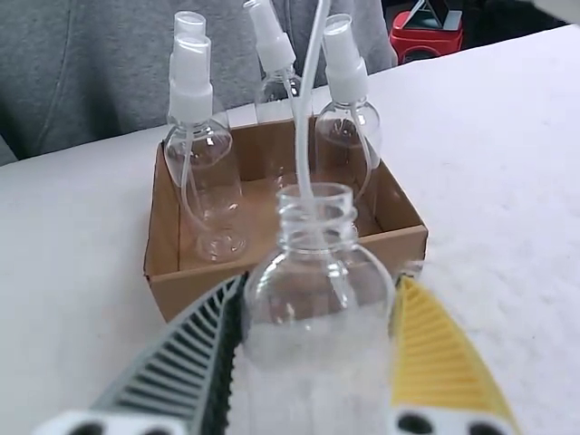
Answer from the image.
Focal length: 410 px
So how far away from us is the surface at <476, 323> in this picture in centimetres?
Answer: about 25.8 cm
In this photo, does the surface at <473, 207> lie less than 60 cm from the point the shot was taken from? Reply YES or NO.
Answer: YES
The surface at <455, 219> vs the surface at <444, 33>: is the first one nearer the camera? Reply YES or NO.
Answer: YES
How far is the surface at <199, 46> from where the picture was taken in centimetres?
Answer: about 22.2 cm
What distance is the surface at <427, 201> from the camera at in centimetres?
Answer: about 35.1 cm
